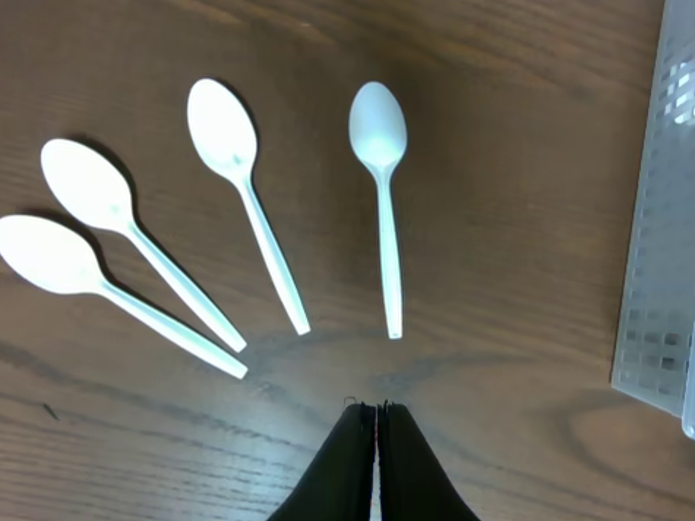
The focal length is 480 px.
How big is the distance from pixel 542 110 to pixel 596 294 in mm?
131

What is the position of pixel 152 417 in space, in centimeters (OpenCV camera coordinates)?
(-11.9, 9.6, 29.5)

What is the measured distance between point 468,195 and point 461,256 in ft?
0.136

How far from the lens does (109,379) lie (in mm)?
296

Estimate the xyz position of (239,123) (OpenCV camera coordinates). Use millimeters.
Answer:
(-68, -87, 306)

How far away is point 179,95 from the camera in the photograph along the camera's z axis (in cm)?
31.3

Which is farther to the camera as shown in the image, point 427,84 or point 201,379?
point 427,84

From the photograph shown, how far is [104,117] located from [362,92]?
0.166 meters

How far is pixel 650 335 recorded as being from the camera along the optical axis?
0.888 ft

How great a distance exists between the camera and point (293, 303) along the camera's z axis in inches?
11.89

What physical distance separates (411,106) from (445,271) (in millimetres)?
113

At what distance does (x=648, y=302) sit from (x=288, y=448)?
23.9 cm

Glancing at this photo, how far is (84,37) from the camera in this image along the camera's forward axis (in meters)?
0.315

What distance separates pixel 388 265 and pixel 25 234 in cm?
22.1

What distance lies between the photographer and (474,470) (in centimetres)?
29.7

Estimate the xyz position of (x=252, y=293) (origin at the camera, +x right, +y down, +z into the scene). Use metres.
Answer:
(-0.059, 0.021, 0.303)

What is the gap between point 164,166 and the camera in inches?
12.16

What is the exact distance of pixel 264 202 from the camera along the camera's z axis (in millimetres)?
308

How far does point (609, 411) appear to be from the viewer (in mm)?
302
